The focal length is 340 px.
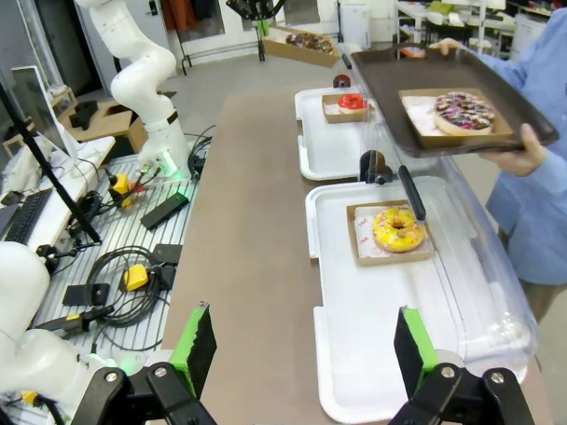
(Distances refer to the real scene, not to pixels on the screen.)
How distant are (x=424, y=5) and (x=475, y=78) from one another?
11.098 feet

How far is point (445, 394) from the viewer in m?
0.080

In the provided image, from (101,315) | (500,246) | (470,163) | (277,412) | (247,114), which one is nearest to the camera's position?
(500,246)

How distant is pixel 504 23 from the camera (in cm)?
250.9

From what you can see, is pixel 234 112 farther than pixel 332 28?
No

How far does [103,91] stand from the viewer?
13.012 feet

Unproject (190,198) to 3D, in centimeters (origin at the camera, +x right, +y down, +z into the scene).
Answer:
(-28.1, -4.2, 99.9)

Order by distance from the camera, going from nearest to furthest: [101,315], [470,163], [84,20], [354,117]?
[101,315] → [354,117] → [470,163] → [84,20]

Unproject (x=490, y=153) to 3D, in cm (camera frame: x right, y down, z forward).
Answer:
(27.5, -8.1, 38.7)

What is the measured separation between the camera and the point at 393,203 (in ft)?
2.053

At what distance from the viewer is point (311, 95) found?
3.345 feet

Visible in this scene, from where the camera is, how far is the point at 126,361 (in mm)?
631

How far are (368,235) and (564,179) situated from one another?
356 mm

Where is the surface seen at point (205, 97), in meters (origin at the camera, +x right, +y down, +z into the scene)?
(-0.778, -1.152, 3.195)

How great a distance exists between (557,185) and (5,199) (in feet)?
5.617

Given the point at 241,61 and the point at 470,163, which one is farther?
the point at 241,61

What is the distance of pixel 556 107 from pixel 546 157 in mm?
185

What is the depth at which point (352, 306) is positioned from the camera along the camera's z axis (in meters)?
0.507

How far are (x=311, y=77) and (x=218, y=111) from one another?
985mm

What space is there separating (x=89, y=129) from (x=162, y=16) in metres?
1.775

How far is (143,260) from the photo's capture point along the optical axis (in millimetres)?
833

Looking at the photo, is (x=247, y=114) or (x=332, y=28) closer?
(x=247, y=114)

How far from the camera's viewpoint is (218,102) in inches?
119.67
